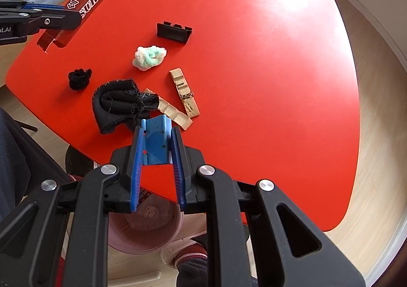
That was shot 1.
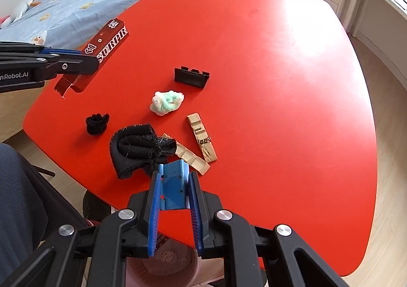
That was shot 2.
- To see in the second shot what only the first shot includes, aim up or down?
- down
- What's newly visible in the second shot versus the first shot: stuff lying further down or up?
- up
